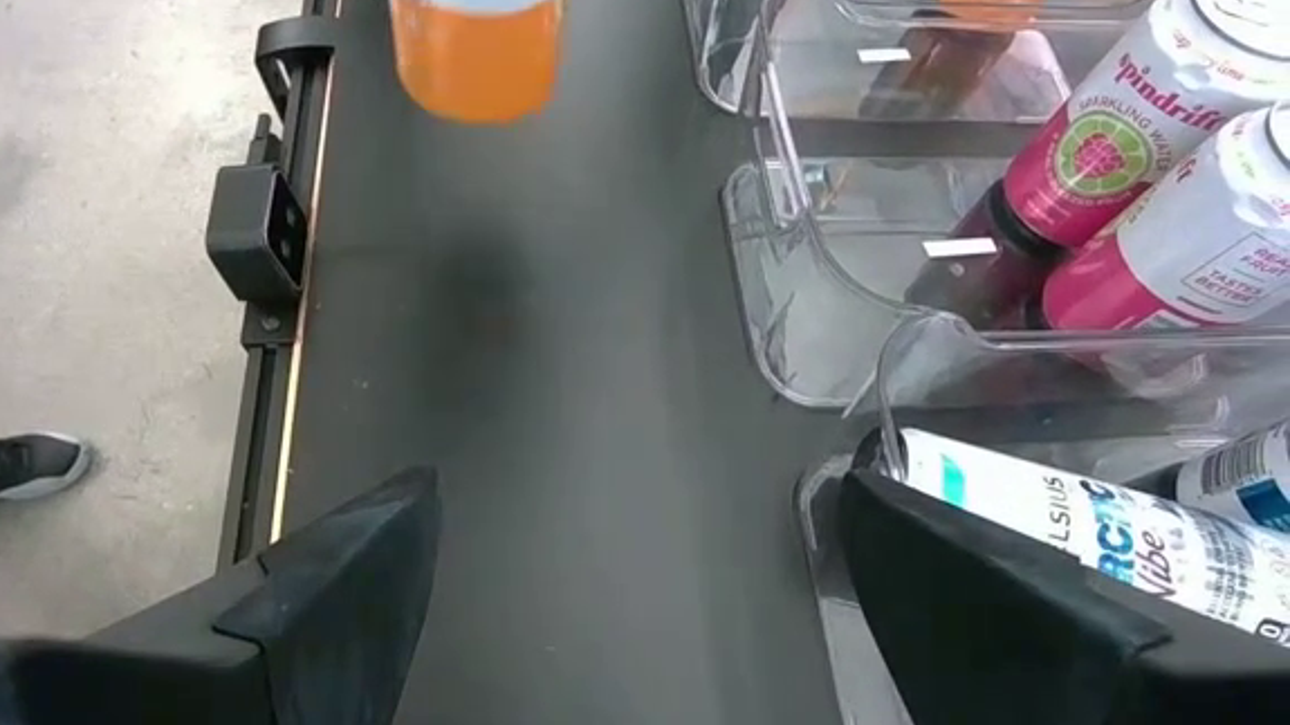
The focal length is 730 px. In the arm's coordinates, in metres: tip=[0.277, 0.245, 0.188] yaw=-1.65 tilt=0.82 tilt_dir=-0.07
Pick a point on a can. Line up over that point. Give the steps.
Can: pixel (1192, 68)
Where the gripper would land: (600, 636)
Offset right in the picture ≈ 0.234 m
Offset up in the picture ≈ 0.202 m
Picture right, in the arm's axes = (cos(yaw), sin(yaw)) = (cos(-1.65), sin(-1.65)) = (-0.079, -0.997)
Picture up, in the arm's axes = (-sin(yaw), cos(yaw)) = (0.997, -0.079)
Move = offset right · picture right + offset up · picture up = 0.234 · (-0.079, -0.997) + 0.202 · (0.997, -0.079) = (0.183, -0.249) m
Goal = tip + move = (0.277, 0.245) + (0.183, -0.249) = (0.460, -0.004) m
Length of the move = √(0.183² + (-0.249)²) = 0.309 m
Lined up before the move (within 0.02 m)? 0.309 ≥ 0.02, so no
